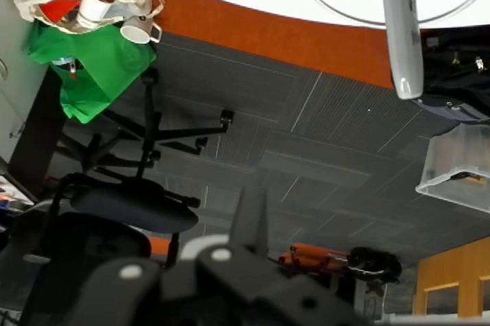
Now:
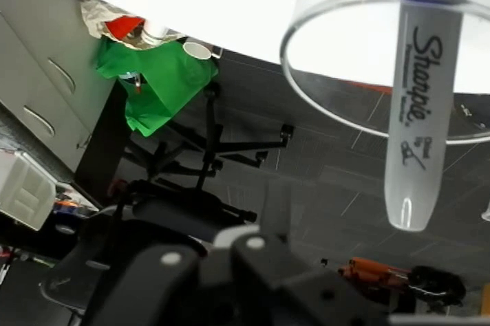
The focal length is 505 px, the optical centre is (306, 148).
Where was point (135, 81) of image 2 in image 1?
[70, 67]
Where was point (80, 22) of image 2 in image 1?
[10, 5]
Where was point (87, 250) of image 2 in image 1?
[20, 249]
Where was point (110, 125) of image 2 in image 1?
[43, 115]
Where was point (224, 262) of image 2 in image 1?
on the gripper
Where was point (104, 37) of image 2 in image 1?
[36, 21]
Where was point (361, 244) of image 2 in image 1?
[302, 229]
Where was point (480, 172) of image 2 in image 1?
[412, 150]
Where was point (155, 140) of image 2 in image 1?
[89, 132]
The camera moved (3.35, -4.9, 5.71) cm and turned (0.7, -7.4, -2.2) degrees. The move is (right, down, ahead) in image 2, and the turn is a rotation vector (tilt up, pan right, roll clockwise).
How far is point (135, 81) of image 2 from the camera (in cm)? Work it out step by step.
Match in image 1: (70, 67)
Lens distortion: small
Without the rotation = (70, 67) rotated by (-0.7, 7.4, 2.2) degrees = (149, 70)
Shift in x = 149 - 135 = 14 px
Pixels from centre = 149 - 306 = -157 px
Depth = (focal length * move right - pixels from centre * move ahead) / shift = (505 * 3.35 - (-157) * 5.71) / 14 = (1691.75 - (-896.47)) / 14 = 2588.22 / 14 = 184.9 cm
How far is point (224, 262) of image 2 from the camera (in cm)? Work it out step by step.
Match in image 1: it moves with the camera, so can't triangulate
Depth ~ 11.4 cm
